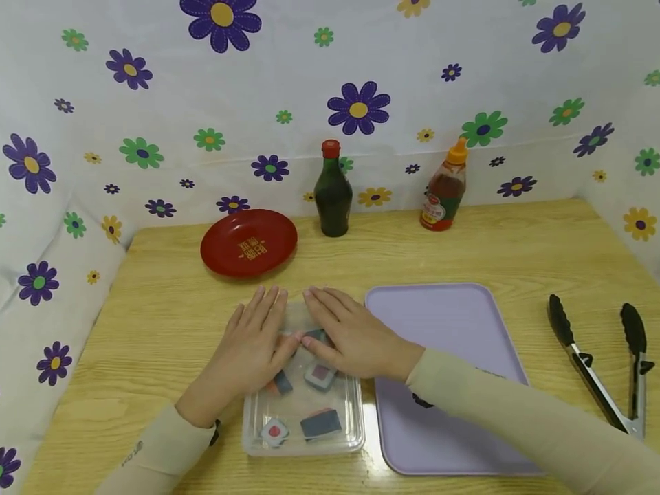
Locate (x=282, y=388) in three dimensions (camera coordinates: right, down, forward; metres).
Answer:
(-0.070, 0.230, 0.494)

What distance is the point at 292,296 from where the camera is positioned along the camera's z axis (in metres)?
0.621

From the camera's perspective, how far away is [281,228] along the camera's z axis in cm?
71.5

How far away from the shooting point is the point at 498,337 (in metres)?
0.534

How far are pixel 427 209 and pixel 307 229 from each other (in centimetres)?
25.0

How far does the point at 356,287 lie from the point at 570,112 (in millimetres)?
463

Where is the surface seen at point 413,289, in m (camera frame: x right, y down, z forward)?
(0.143, 0.080, 0.589)

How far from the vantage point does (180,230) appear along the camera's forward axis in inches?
29.69

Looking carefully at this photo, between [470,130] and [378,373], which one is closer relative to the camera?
[378,373]

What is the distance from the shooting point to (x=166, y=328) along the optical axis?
59.5 cm

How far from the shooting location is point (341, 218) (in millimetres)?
678

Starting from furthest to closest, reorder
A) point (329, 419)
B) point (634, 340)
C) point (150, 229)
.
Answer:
point (150, 229) > point (634, 340) > point (329, 419)

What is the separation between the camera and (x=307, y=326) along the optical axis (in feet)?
1.968

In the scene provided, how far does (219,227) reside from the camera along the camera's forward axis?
717mm

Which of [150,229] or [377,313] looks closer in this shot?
[377,313]

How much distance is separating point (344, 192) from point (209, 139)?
25.8 cm

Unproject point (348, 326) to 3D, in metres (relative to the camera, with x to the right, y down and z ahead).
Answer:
(0.026, 0.121, 0.465)

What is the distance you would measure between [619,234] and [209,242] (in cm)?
79.6

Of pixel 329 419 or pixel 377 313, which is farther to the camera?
pixel 377 313

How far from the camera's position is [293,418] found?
474mm

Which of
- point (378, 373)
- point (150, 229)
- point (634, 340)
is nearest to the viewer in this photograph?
point (378, 373)

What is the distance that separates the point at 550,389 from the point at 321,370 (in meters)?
0.323

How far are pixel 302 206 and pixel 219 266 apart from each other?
222mm
